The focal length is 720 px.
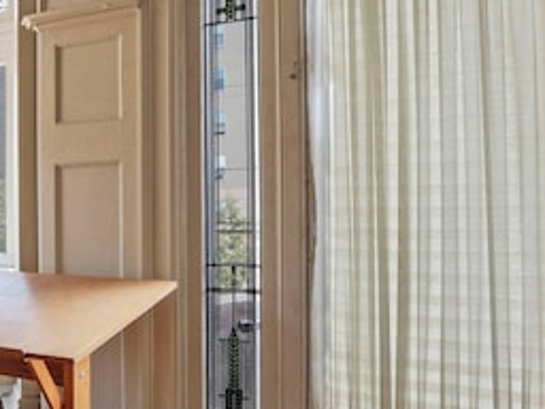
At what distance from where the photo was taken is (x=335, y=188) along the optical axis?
2913mm

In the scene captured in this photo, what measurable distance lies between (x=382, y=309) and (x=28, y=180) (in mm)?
1739

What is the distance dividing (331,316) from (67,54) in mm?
1677

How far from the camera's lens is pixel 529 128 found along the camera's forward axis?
106 inches

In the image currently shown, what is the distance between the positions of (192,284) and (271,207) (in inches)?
18.8

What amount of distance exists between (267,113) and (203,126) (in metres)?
0.29

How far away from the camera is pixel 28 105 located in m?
3.34

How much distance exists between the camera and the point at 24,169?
131 inches

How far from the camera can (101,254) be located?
3.16 metres

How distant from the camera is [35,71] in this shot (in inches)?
132

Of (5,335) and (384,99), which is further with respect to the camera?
(384,99)

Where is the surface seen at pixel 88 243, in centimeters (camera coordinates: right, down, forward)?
(-85, 18, 319)

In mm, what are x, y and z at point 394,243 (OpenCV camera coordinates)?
(431, 147, 2807)

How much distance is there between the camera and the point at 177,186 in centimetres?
308

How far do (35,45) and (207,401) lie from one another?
6.13 feet

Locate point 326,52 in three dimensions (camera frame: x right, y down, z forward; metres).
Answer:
(0.19, -0.60, 2.93)

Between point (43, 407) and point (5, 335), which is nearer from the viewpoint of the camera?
point (5, 335)

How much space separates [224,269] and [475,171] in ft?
3.45

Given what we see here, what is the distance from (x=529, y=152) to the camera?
2.68m

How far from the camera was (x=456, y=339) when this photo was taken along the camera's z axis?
2727 mm
